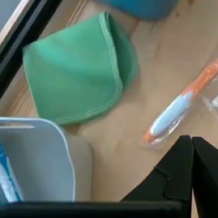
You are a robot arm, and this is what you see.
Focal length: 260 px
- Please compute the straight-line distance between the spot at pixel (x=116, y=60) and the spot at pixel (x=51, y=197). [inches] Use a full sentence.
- As the crow flies, the spot at pixel (x=116, y=60) to the spot at pixel (x=51, y=197) is 6 inches.
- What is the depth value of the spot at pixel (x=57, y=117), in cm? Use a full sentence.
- The spot at pixel (x=57, y=117) sits 28 centimeters from the camera.
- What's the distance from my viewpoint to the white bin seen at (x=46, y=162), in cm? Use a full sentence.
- Seen from the camera, the white bin seen at (x=46, y=162) lies at a depth of 28 centimeters.
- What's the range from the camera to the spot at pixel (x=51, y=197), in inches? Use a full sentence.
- The camera sees the spot at pixel (x=51, y=197) at a depth of 11 inches.
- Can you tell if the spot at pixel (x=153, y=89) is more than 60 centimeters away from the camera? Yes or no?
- no
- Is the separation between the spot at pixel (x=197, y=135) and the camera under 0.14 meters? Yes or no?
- no
